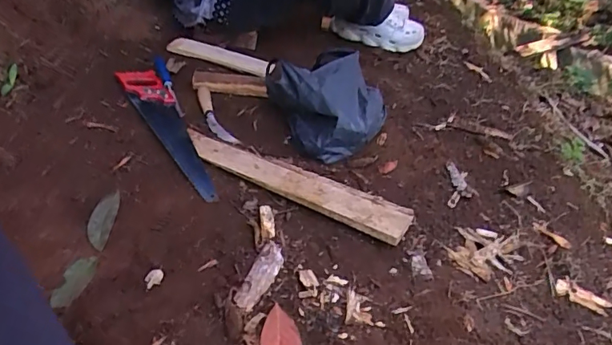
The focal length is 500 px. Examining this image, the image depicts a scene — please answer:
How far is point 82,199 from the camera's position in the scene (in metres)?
0.84

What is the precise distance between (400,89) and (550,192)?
0.45 meters

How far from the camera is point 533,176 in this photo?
1.11 meters

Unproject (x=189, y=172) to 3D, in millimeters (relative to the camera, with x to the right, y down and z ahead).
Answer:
(-228, 1, 986)

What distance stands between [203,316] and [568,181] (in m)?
0.91

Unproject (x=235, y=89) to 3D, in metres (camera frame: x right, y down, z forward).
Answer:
(-0.171, -0.202, 1.229)

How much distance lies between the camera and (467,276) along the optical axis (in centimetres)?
81.8

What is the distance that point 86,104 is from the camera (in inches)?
42.46

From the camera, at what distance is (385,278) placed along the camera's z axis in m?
0.80

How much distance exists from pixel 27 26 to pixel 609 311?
1290mm

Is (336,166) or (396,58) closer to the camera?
(336,166)

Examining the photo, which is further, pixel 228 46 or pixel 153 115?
pixel 228 46

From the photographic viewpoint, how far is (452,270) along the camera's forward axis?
2.682ft

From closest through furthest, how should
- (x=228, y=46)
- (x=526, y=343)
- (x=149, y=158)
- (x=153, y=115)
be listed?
(x=526, y=343), (x=149, y=158), (x=153, y=115), (x=228, y=46)

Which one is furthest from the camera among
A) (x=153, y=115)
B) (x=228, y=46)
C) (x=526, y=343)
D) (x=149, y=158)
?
(x=228, y=46)

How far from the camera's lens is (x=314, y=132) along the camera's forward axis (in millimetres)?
1065

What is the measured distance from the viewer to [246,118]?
3.707 feet

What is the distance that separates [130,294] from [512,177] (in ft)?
2.60

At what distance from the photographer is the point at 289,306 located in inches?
29.57

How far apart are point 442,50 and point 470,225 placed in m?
0.83

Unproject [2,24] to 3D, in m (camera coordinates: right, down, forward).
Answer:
(-0.638, -0.311, 1.062)

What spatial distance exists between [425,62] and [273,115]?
1.790ft

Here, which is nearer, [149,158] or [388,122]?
[149,158]
